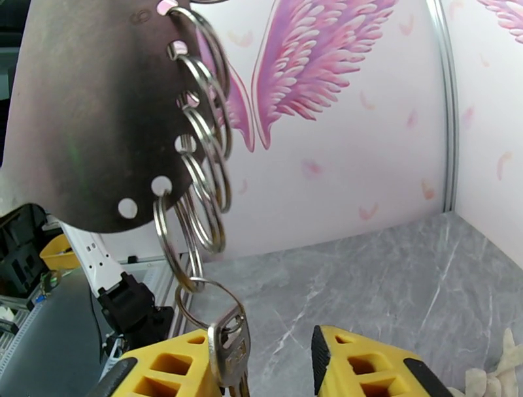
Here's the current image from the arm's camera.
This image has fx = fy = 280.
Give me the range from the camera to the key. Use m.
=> 0.080 metres
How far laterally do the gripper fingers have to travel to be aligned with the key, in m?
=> 0.015 metres to the left
